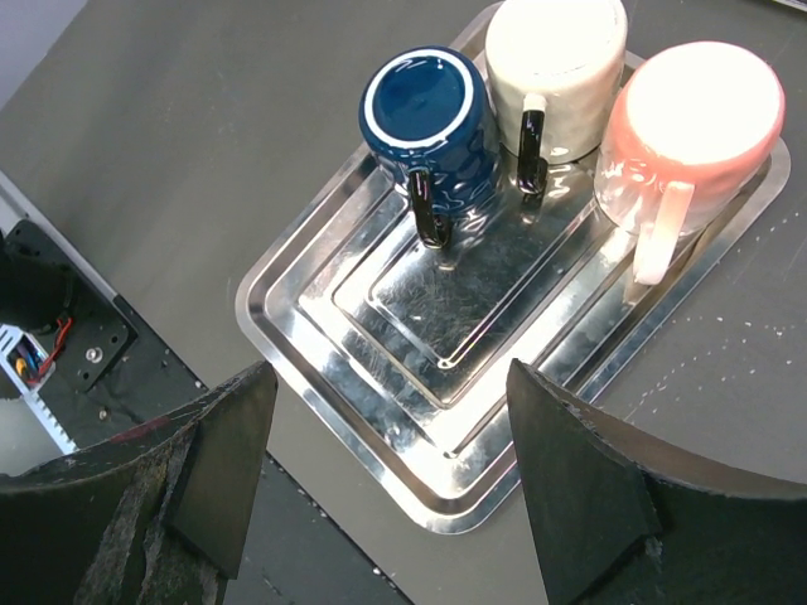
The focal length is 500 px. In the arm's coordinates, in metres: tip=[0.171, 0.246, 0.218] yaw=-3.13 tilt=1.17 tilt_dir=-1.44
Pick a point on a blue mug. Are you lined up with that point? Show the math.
Blue mug: at (426, 125)
Where the gripper would land if lowered vertically: (475, 416)
Gap right in the picture ≈ -0.012 m
Gap up in the picture ≈ 0.170 m
Picture right, in the arm's axes = (cos(yaw), sin(yaw)) = (cos(-3.13), sin(-3.13)) = (-1.000, -0.012)
Picture up, in the arm's axes = (-sin(yaw), cos(yaw)) = (0.012, -1.000)
Move = gap right × picture right + gap up × picture up = -0.012 × (-1.000, -0.012) + 0.170 × (0.012, -1.000) = (0.014, -0.170) m
Target = tip + move = (0.171, 0.246) + (0.014, -0.170) = (0.185, 0.076) m
Distance to move = √(0.014² + (-0.170)²) = 0.171 m
Lined up (within 0.02 m)? 0.171 ≥ 0.02, so no
